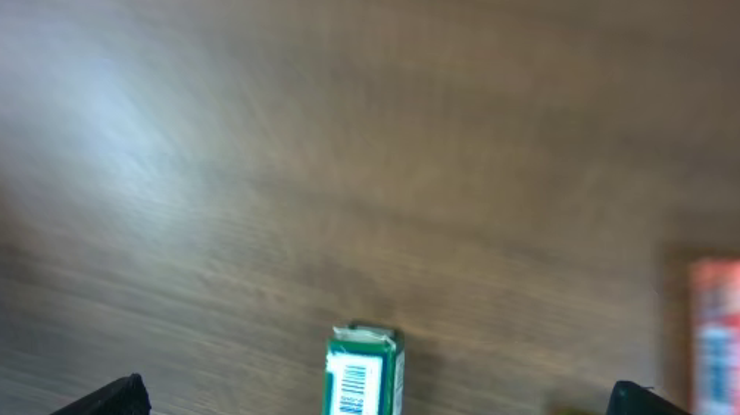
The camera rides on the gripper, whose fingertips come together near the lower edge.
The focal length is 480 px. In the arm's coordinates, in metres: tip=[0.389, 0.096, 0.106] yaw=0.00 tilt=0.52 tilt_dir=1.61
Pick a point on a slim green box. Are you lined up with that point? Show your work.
Slim green box: at (362, 398)
Spot straight below the gripper: (382, 343)
Offset right in the picture ~ -0.007 m
Offset up in the picture ~ -0.020 m
Picture right, in the arm's axes = (cos(yaw), sin(yaw)) = (cos(0.00), sin(0.00)) = (1.000, 0.000)
Picture up, in the arm's axes = (-sin(yaw), cos(yaw)) = (0.000, 1.000)
Move = offset right * picture right + offset up * picture up = -0.007 * (1.000, 0.000) + (-0.020) * (0.000, 1.000) = (-0.007, -0.020) m
Goal = tip + move = (0.389, 0.096) + (-0.007, -0.020) = (0.382, 0.076) m
Length of the move = sqrt((-0.007)**2 + (-0.020)**2) = 0.021 m
Lined up (within 0.02 m)? 0.021 >= 0.02, so no
